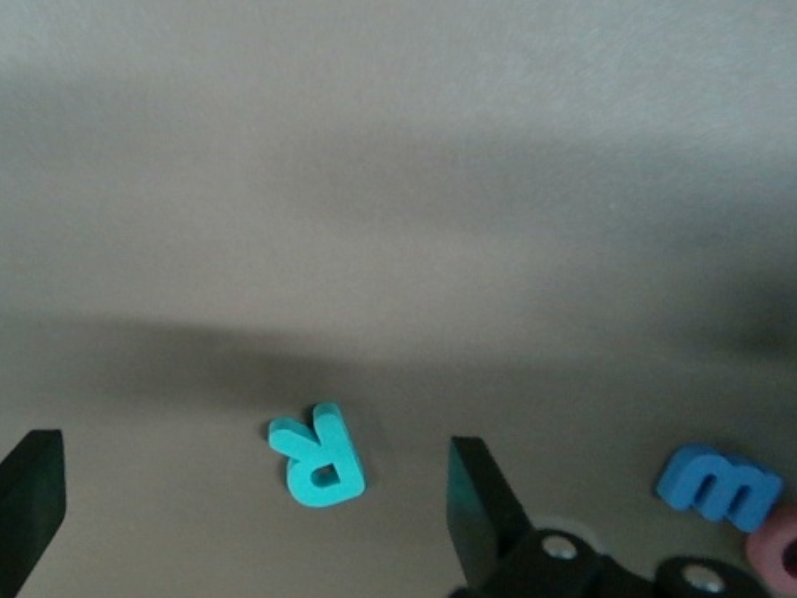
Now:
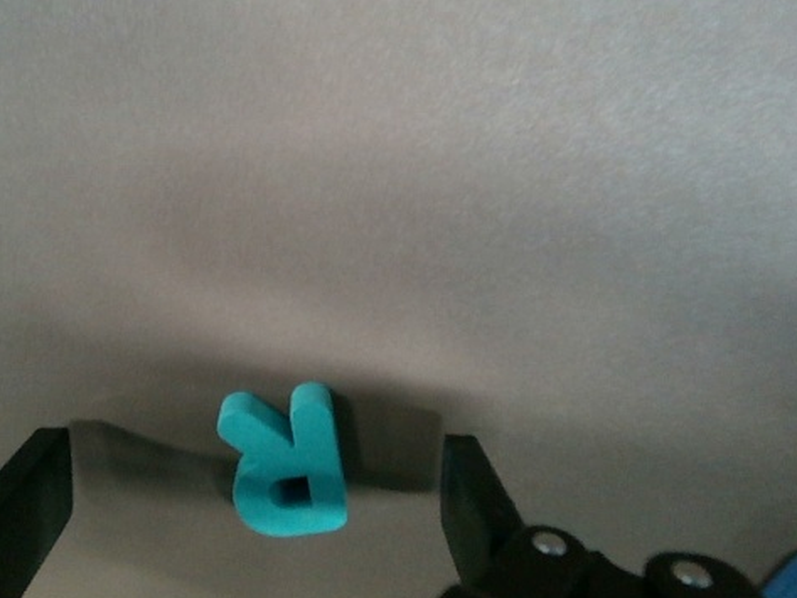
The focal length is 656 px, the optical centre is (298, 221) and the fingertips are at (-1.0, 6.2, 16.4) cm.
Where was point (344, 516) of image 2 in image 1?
[363, 485]
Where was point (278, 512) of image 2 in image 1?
[317, 490]
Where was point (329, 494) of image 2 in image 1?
[351, 472]
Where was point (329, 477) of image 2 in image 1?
[349, 461]
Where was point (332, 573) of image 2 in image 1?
[364, 526]
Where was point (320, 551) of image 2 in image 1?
[351, 513]
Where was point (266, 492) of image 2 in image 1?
[308, 478]
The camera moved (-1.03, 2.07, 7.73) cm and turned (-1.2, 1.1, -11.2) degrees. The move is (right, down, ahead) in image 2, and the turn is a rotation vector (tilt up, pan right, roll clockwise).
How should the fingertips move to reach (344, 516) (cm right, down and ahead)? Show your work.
Match in image 1: (363, 485)
Lens distortion: small
Corrected for the turn = (363, 485) rotated by (1.2, -1.1, 11.2) degrees = (299, 475)
Disparity in x = 299 - 344 = -45 px
Pixels from centre = 299 - 298 = 1 px
Depth = (focal length * move right - pixels from centre * move ahead) / disparity = (656 * (-1.03) - 1 * 7.73) / (-45) = (-675.68 - 7.73) / (-45) = -683.41 / (-45) = 15.2 cm
Right of the camera = (x - centre x) * depth / focal length = (344 - 298) * 15.2 / 656 = 1.1 cm
Down from the camera = (y - centre y) * depth / focal length = (516 - 221) * 15.2 / 656 = 6.8 cm
From the fingertips = (right, down, depth) - fingertips = (1.1, 6.8, 15.2) - (-1.0, 6.2, 16.4) = (2.1, 0.6, -1.2) cm
Is that point where the fingertips would close? maybe
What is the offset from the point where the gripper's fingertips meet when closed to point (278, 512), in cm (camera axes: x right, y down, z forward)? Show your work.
Match in image 1: (317, 490)
Lens distortion: small
Corrected for the turn = (317, 490) rotated by (1.2, -1.1, 11.2) degrees = (254, 472)
Disparity in y = 472 - 512 = -40 px
Pixels from centre = 472 - 221 = 251 px
Depth = (focal length * move down - pixels from centre * move ahead) / disparity = (656 * 2.07 - 251 * 7.73) / (-40) = (1357.92 - 1940.23) / (-40) = -582.31 / (-40) = 14.6 cm
Right of the camera = (x - centre x) * depth / focal length = (278 - 298) * 14.6 / 656 = -0.4 cm
Down from the camera = (y - centre y) * depth / focal length = (512 - 221) * 14.6 / 656 = 6.5 cm
From the fingertips = (right, down, depth) - fingertips = (-0.4, 6.5, 14.6) - (-1.0, 6.2, 16.4) = (0.6, 0.3, -1.8) cm
Is that point where the fingertips would close? yes
